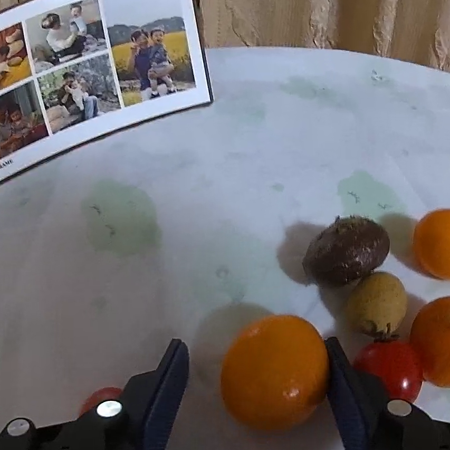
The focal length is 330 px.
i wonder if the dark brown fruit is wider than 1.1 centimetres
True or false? true
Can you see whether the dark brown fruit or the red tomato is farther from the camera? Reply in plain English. Probably the dark brown fruit.
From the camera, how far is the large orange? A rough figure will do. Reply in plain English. 9 centimetres.
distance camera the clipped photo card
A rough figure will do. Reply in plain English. 19 centimetres.
